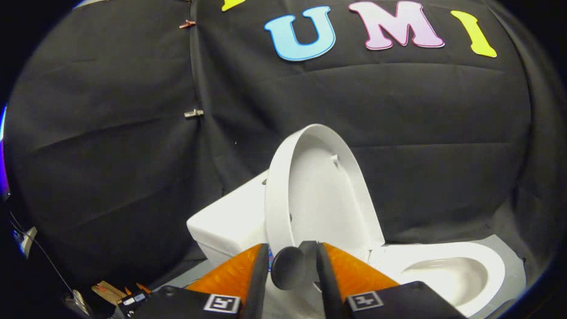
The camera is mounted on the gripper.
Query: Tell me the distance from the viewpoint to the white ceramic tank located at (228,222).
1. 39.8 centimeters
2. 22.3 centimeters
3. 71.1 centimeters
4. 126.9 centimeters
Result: 2
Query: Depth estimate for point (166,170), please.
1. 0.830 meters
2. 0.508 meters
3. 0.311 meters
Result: 1
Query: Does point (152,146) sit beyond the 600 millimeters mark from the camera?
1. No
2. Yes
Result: 2
